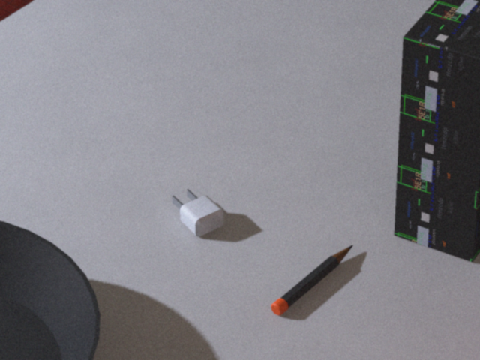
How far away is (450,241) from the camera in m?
1.35

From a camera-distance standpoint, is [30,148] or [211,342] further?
[30,148]

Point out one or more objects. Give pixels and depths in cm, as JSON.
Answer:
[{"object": "pencil", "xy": [308, 282], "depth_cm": 132.2}]

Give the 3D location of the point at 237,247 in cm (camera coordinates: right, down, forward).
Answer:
(-0.2, 4.8, 136.6)

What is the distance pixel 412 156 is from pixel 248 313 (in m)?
0.16

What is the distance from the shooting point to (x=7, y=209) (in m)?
1.40

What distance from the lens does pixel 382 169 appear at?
1.43m

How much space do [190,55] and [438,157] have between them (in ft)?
1.03

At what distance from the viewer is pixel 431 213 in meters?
1.34

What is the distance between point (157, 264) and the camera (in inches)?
53.26

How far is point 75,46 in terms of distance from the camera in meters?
1.57

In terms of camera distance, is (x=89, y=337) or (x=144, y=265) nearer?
(x=89, y=337)

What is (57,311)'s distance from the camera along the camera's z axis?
1.29m

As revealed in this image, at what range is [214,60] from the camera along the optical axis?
154.8cm

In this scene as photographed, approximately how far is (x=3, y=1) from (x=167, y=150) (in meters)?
1.76

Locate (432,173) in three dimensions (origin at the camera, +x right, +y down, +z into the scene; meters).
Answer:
(0.132, -0.004, 1.321)

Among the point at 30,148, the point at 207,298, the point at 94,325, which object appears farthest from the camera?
the point at 30,148

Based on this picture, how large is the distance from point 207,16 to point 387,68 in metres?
0.16
